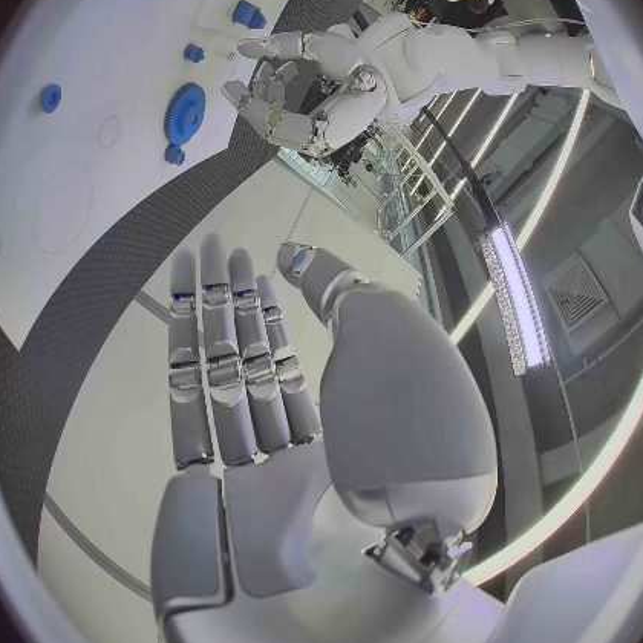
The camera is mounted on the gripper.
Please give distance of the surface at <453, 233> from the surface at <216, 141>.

They're about 3.02 m apart.

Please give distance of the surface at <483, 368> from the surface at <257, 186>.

They're about 2.34 m apart.

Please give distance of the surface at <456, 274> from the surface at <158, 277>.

They're about 2.89 m apart.

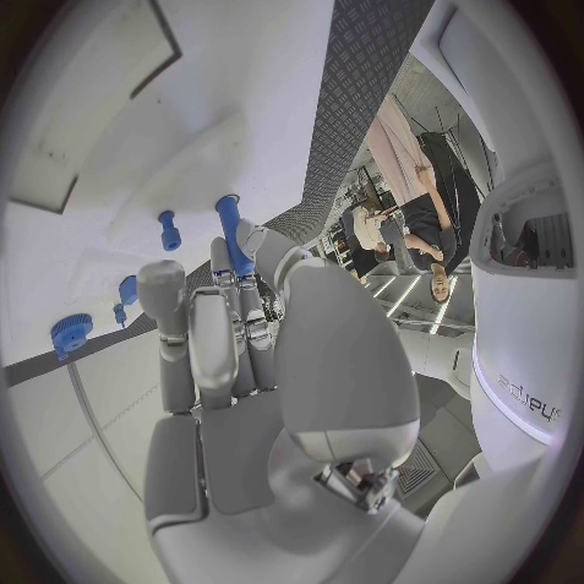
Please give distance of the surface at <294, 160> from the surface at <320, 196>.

They're about 0.13 m apart.

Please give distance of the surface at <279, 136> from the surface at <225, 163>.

They're about 0.04 m apart.

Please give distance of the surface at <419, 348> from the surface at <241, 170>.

They're about 0.49 m apart.

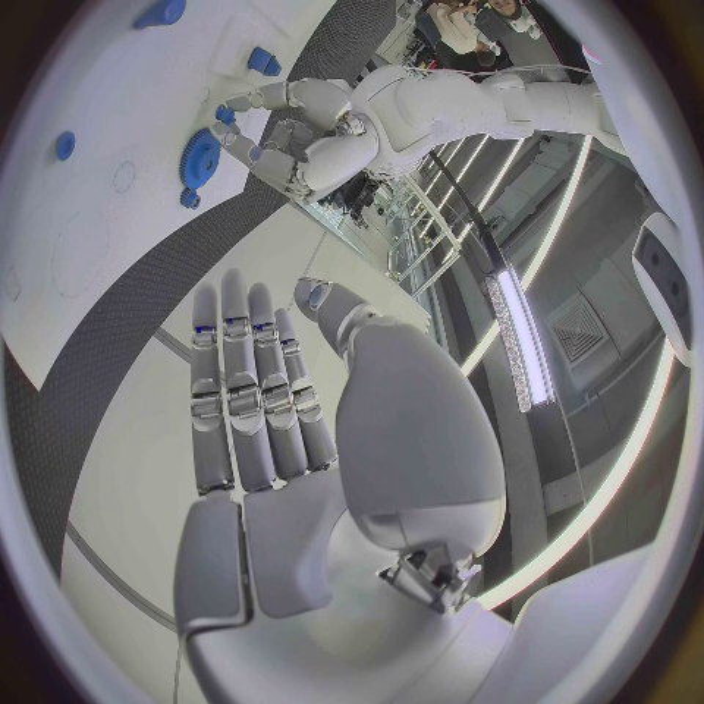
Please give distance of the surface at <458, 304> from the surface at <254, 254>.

They're about 2.49 m apart.

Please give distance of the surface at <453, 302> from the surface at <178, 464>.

They're about 3.13 m apart.

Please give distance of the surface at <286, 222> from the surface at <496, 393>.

They're about 2.28 m apart.

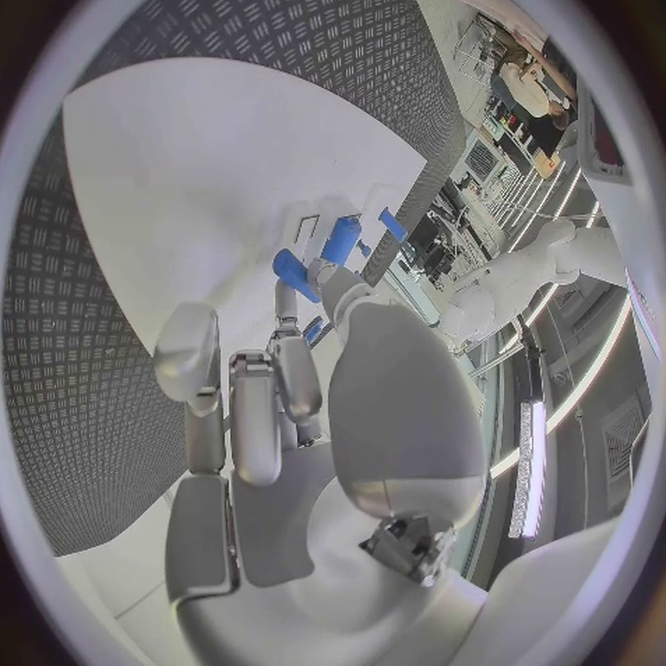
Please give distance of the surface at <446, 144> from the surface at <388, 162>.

They're about 0.23 m apart.

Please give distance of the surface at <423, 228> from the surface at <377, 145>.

They're about 1.72 m apart.

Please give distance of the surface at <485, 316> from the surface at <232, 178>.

They're about 0.39 m apart.

